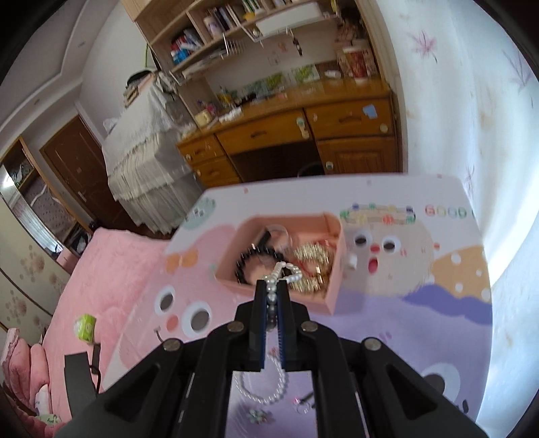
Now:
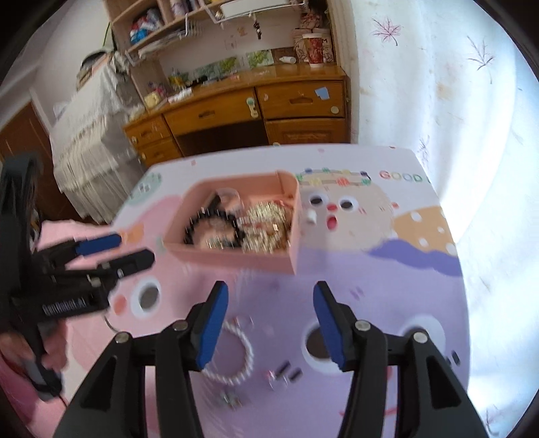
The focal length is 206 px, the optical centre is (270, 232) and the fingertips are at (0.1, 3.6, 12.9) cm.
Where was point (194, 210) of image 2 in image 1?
[245, 245]
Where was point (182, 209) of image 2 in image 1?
[234, 242]
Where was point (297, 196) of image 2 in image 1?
[340, 239]
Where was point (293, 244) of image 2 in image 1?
[333, 286]
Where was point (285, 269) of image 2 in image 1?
[323, 311]
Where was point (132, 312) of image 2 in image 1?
[183, 331]
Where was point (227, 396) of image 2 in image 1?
[255, 413]
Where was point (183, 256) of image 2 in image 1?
[233, 288]
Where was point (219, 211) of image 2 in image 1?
[268, 249]
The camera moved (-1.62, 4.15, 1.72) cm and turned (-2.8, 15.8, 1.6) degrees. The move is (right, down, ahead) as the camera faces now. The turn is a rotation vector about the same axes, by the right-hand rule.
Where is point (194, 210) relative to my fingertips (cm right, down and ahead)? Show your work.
Match in image 1: (245, 245)
Lens distortion: small
Without the rotation = (245, 245) rotated by (2.8, -15.8, -1.6) degrees = (184, 237)
Parallax in y = 237 - 210 = 27 px
Pixels from centre = 237 - 232 = 5 px
Depth = (focal length × move down - pixels from centre × move ahead) / parallax = (206 × 4.15 - 5 × 1.72) / 27 = (854.9 - 8.6) / 27 = 846.3 / 27 = 31.3 cm
Right of the camera ≈ -12.2 cm
Down from the camera ≈ -3.5 cm
Offset = (right, down, depth) - fingertips = (-12.2, -3.5, 31.3) - (0.1, 3.6, 12.9) = (-12.3, -7.1, 18.4) cm
If I closed now, would that point be between the fingertips? no
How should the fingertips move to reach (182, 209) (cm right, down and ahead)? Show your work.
Match in image 1: (234, 242)
Lens distortion: too large to triangulate
Depth by eye ≈ 29.0 cm
Right of the camera ≈ -13.4 cm
Down from the camera ≈ -3.4 cm
Offset = (right, down, depth) - fingertips = (-13.4, -3.4, 29.0) - (0.1, 3.6, 12.9) = (-13.5, -7.0, 16.1) cm
If I closed now, would that point be between the fingertips? no
